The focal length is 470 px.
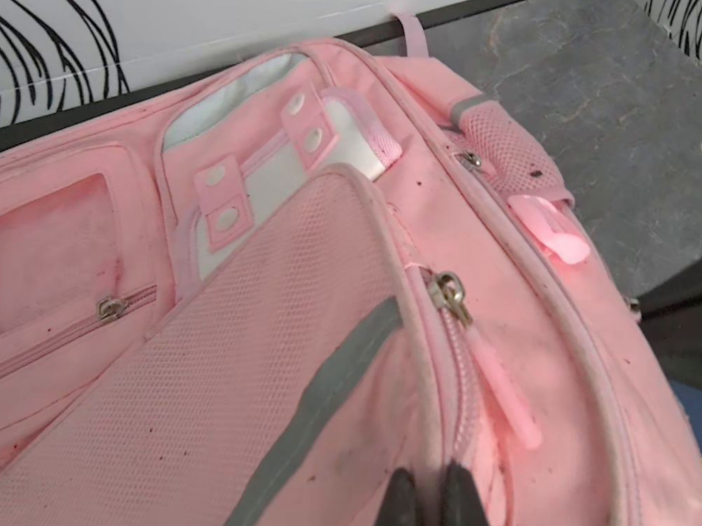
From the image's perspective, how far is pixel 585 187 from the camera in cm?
40.6

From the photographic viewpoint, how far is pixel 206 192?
0.29 metres

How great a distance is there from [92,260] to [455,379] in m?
0.28

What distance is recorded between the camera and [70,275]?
1.025ft

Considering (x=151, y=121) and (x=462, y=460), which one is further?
(x=151, y=121)

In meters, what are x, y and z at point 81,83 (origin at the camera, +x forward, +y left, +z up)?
(0.430, 0.223, 0.144)

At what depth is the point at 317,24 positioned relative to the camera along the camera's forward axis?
0.47 metres

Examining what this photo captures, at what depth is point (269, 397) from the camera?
0.17 m

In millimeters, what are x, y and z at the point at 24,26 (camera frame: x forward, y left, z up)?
(379, 235, 165)

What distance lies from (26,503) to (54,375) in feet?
0.20

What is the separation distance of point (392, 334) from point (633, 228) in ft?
1.22

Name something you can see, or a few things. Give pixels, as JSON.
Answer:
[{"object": "zipper slider", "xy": [447, 292]}]

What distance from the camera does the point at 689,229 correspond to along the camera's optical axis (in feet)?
1.29

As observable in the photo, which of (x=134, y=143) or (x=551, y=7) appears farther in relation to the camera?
(x=551, y=7)

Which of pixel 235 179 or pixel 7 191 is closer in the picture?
pixel 235 179

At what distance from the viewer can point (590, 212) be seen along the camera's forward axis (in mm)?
397

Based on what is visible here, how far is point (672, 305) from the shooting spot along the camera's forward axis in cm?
19.5

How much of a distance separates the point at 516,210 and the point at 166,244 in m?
0.22
